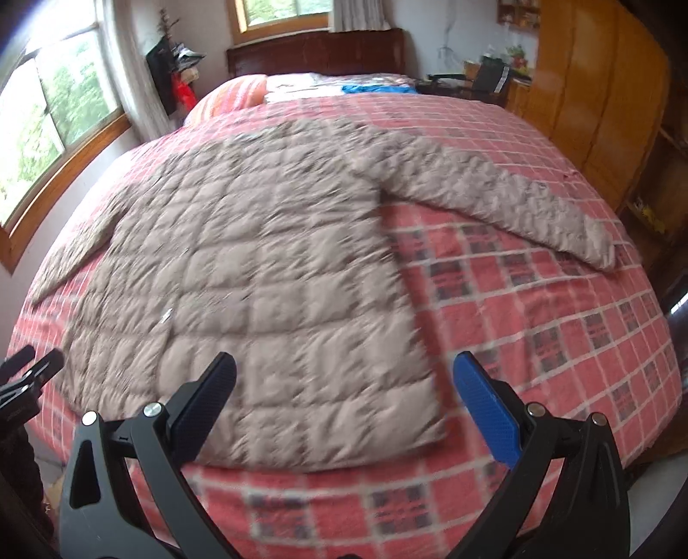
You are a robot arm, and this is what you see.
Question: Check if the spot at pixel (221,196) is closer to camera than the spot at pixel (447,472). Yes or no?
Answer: No.

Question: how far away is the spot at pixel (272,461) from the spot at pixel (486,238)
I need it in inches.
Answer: 11.1 inches.

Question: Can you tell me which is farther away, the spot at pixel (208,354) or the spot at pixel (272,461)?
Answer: The spot at pixel (208,354).

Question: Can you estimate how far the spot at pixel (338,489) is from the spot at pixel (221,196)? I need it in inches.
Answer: 13.4 inches.

